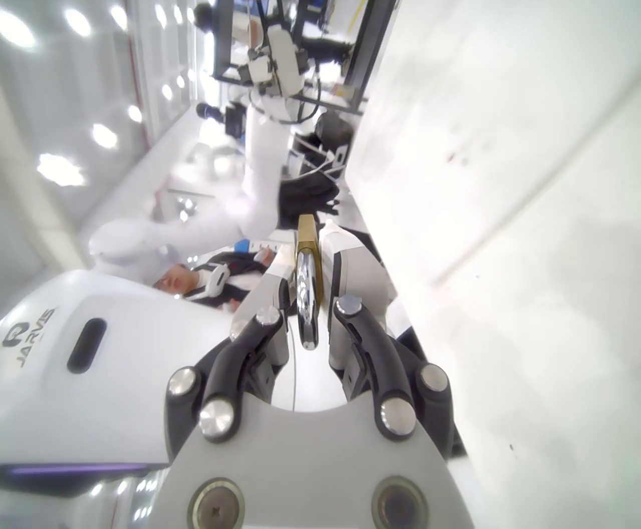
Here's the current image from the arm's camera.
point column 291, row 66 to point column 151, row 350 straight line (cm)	37.6
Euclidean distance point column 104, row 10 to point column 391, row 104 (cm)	545.6
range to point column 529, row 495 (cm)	15.8
